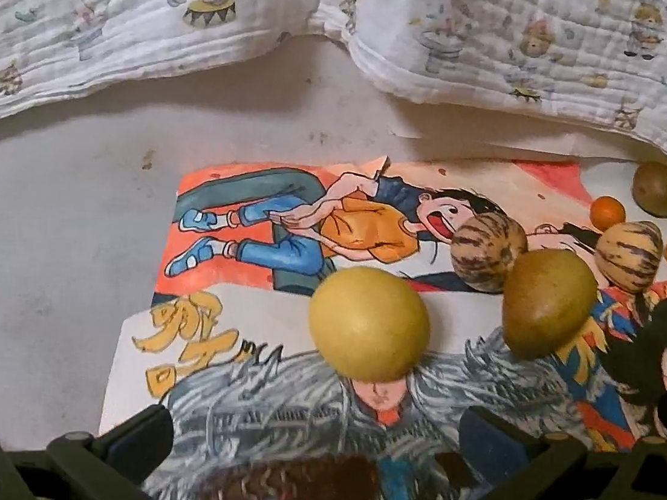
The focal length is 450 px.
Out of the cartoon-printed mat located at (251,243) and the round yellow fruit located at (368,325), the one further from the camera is the cartoon-printed mat.
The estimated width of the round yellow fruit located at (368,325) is 62 millimetres.
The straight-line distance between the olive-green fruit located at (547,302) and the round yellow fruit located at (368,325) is 102 millimetres.
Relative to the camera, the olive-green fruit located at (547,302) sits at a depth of 219 millimetres.
